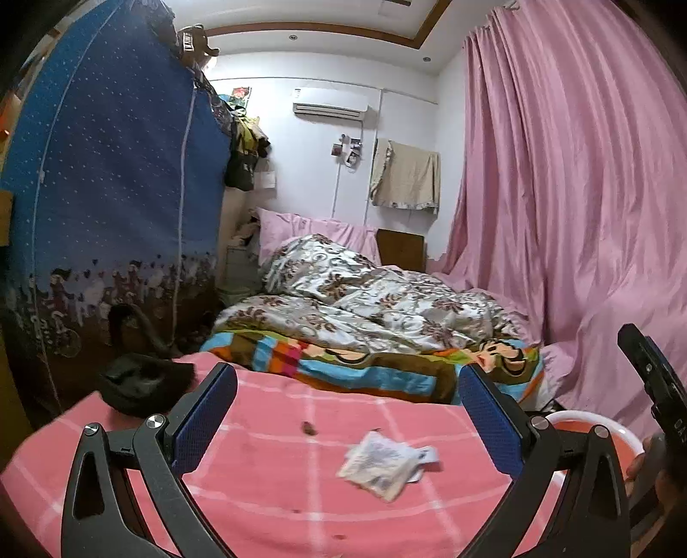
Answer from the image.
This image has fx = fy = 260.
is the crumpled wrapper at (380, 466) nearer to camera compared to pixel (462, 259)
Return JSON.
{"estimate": true}
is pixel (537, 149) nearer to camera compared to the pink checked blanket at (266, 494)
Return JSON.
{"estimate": false}
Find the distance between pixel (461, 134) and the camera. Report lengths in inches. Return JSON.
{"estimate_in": 80}
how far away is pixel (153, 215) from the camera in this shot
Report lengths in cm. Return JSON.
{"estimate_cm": 83}
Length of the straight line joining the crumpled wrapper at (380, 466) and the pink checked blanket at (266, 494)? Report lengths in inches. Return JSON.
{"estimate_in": 4}
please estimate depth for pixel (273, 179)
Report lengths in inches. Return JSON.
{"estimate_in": 98}
